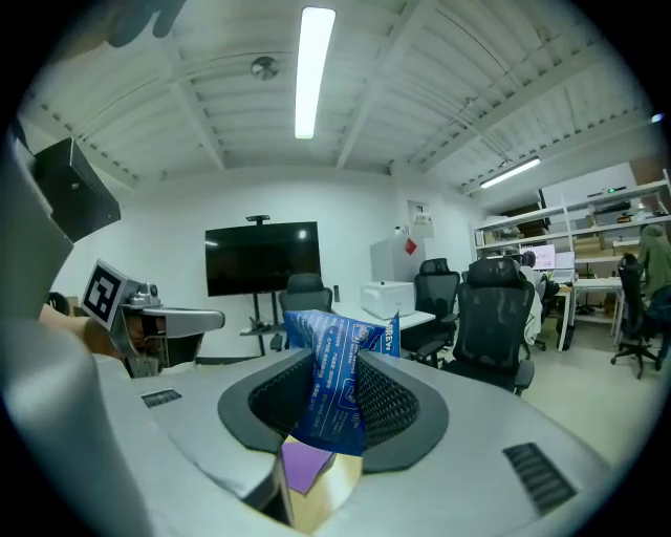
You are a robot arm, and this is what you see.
Input: What's the z-distance of the surface at [232, 263] from the camera (feet)? Leave out the unit.
Output: 6.2
Input: quick q: the surface at [372, 284] under 9.5ft from the cam? True or false?
Output: true
Input: I'm checking: the surface at [348, 141] further than 4ft from the camera? True or false?
Output: true
